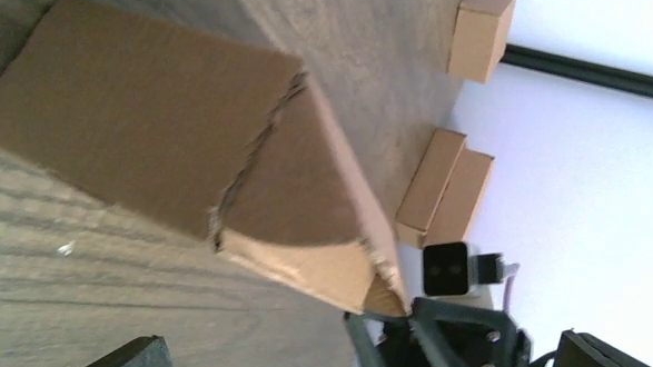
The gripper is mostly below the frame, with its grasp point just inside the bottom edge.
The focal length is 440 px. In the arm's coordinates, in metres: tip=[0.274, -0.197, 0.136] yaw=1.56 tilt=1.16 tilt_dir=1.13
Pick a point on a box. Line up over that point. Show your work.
Box: at (189, 141)
Spot straight below the gripper: left of the picture
Error right in the picture ≈ 0.023 m
Error up in the picture ≈ 0.023 m
Picture right, in the arm's axes = (cos(yaw), sin(yaw)) = (cos(1.56), sin(1.56)) = (0.011, 1.000)
Picture up, in the arm's axes = (-sin(yaw), cos(yaw)) = (-1.000, 0.011)
Move = error right × picture right + error up × picture up = 0.023 × (0.011, 1.000) + 0.023 × (-1.000, 0.011) = (-0.023, 0.023) m
New position = tip + move = (0.274, -0.197) + (-0.023, 0.023) = (0.251, -0.174) m
Distance to move = √((-0.023)² + 0.023²) = 0.033 m
Already lined up (within 0.02 m)? 0.033 ≥ 0.02, so no
